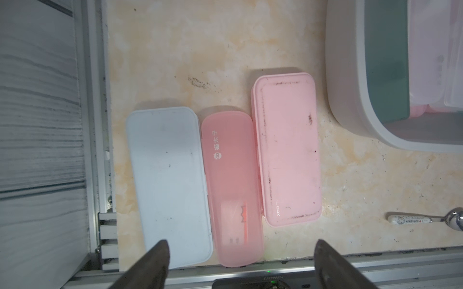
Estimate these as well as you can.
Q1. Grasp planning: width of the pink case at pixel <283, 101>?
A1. around 0.087 m

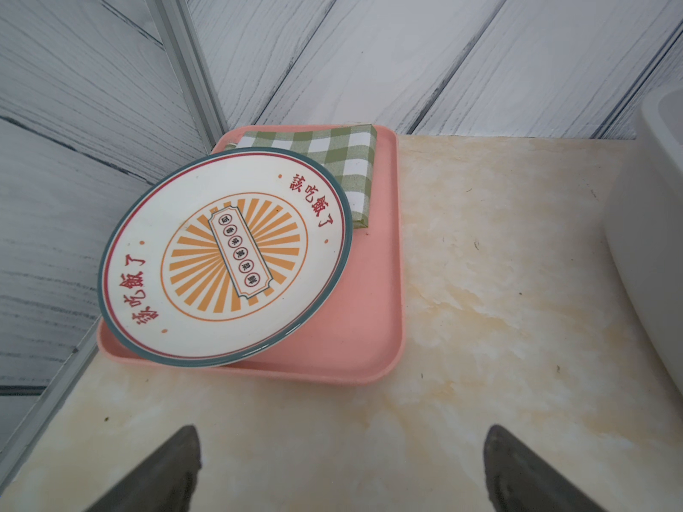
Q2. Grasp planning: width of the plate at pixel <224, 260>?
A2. around 0.196 m

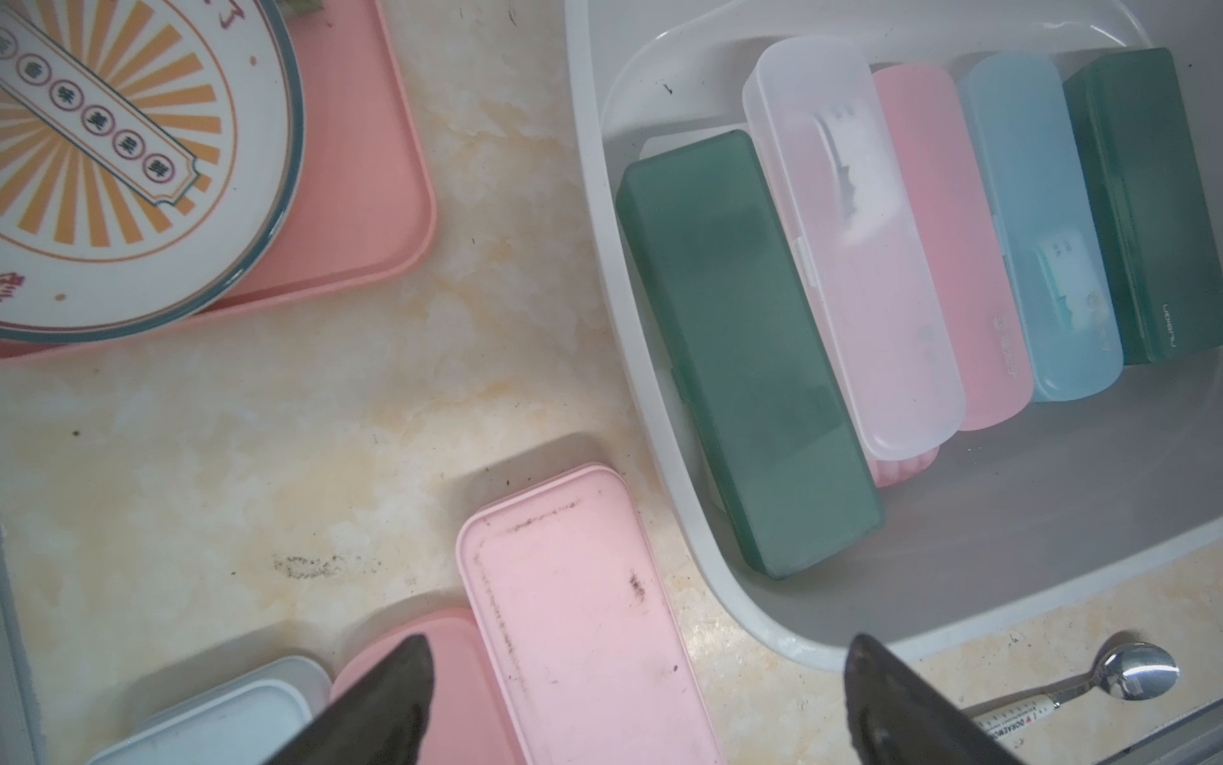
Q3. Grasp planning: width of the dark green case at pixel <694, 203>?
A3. around 0.072 m

